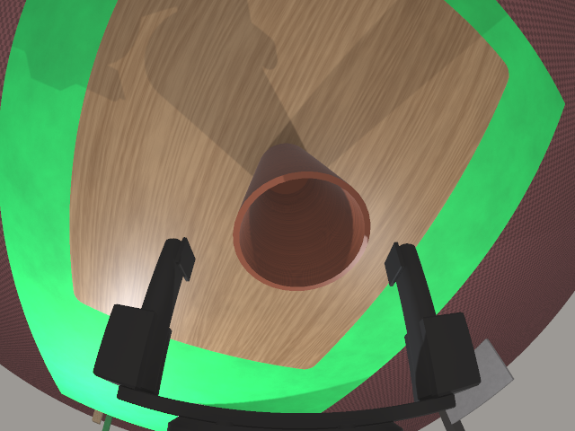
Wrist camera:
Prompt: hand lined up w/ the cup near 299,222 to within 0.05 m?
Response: yes

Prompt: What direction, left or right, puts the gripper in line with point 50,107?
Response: left

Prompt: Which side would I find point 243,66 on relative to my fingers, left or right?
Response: left

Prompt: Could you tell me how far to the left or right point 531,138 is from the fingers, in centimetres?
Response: right by 30.1 cm

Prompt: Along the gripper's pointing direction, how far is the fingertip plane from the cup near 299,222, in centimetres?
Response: 5.3 cm

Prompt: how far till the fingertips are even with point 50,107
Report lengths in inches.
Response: 4.3 in

